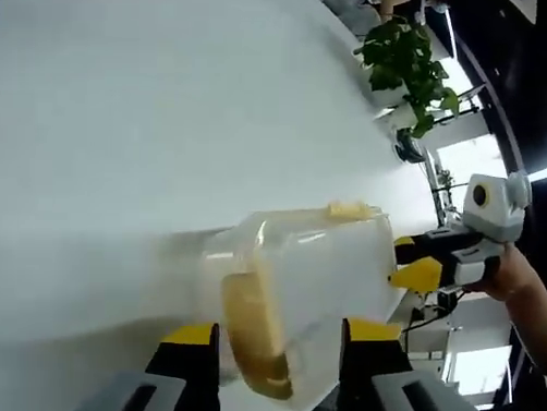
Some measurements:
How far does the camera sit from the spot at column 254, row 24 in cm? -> 25.9 cm
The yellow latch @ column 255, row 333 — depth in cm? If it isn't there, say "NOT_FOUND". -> 8.9 cm
